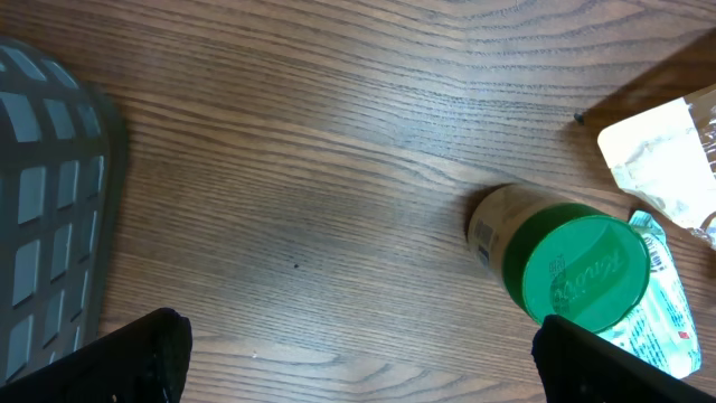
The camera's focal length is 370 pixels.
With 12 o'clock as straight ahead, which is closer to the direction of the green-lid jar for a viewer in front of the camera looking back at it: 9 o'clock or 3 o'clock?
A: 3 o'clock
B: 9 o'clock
B: 9 o'clock
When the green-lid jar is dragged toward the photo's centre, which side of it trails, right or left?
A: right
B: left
A: right
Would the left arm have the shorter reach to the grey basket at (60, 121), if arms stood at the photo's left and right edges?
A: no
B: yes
B: yes
